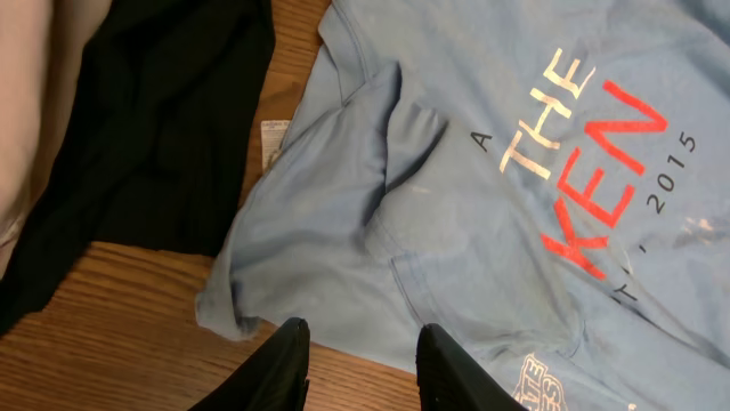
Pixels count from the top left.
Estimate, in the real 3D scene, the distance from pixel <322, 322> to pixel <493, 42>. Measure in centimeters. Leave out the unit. 20.7
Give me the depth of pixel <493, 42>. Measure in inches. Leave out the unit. 9.3
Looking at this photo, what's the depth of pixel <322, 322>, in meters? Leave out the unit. 0.230
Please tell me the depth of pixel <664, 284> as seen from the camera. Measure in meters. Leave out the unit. 0.257
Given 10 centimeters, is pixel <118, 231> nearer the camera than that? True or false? False
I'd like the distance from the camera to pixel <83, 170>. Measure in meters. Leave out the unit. 0.174
